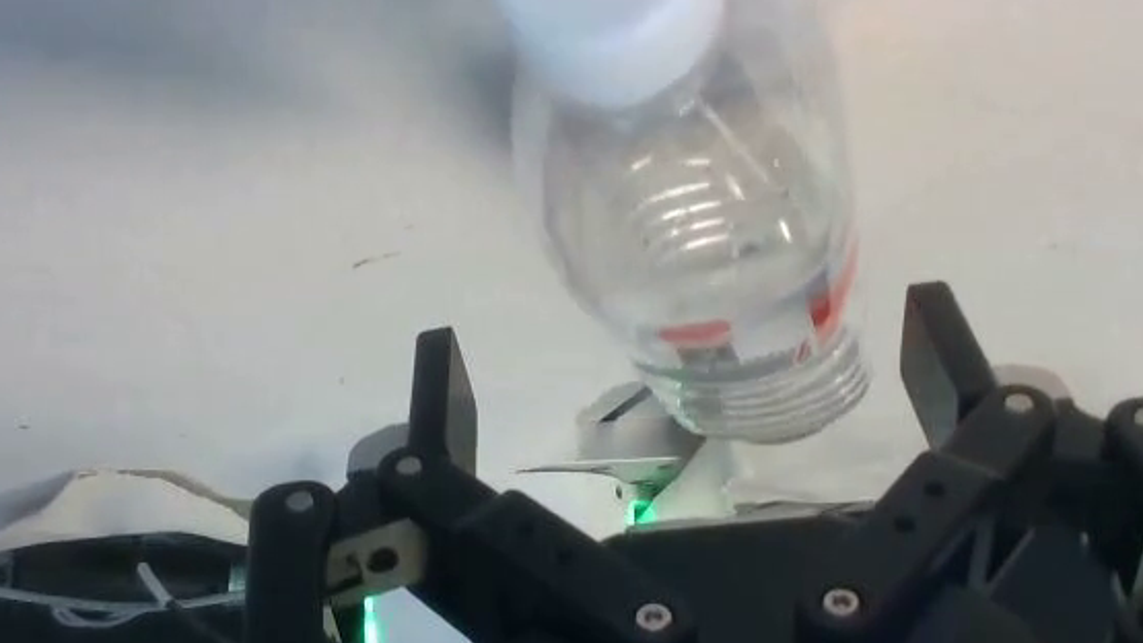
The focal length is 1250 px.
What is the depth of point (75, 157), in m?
0.286
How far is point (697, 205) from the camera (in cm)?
22.1
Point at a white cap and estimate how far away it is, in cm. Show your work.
Position in the image: (604, 46)
Opposite edges: (517, 47), (709, 47)
Size in the image = 709 - 517 = 192 px
Physical size ~ 2.8 cm
Depth = focal length * physical size / size in the image = 1250 * 2.8 / 192 = 18.2 cm
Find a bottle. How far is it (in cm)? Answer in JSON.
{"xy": [678, 134], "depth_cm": 20.5}
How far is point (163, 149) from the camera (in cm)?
28.6
